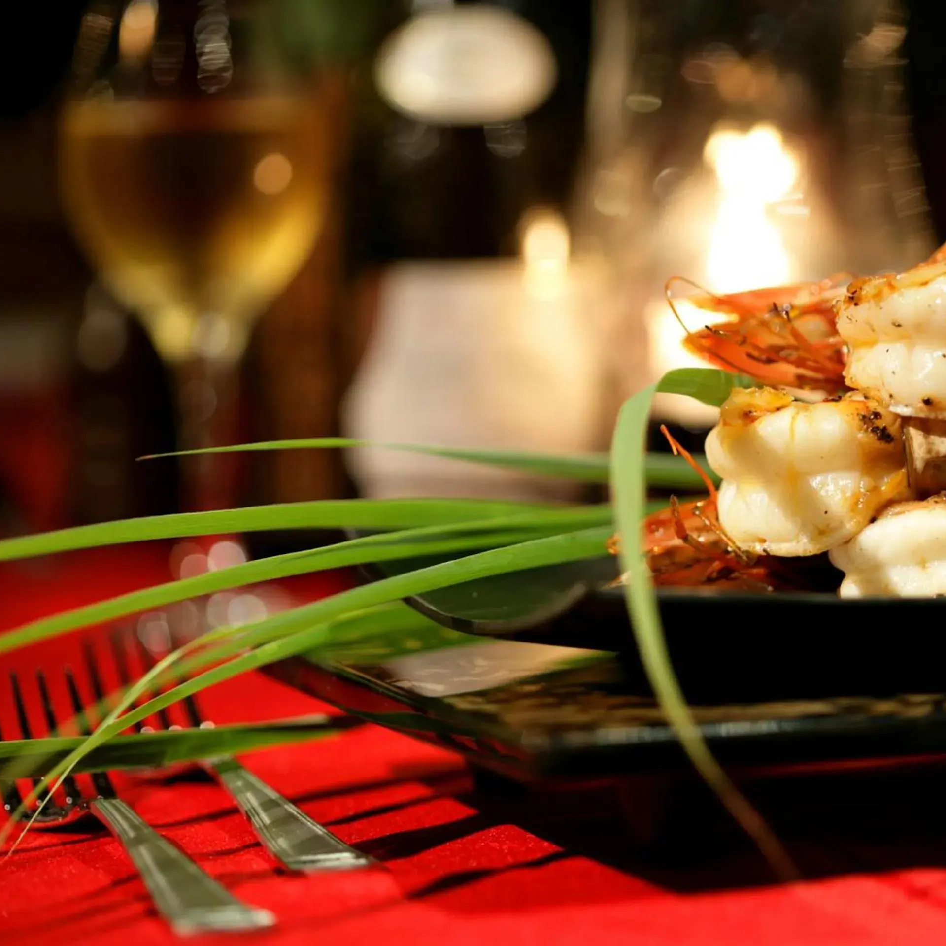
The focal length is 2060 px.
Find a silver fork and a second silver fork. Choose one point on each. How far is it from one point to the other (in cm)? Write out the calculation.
Silver fork: at (131, 833), depth ≈ 55.2 cm
Second silver fork: at (256, 794), depth ≈ 58.1 cm
Offset across the image ≈ 2.9 cm
Depth offset = 58.1 - 55.2 = 2.9 cm
Distance = √(offset across the image² + depth offset²) = √(2.9² + 2.9²) = 4.1 cm
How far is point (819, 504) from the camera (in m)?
0.597
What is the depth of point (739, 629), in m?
0.513
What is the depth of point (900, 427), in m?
0.609
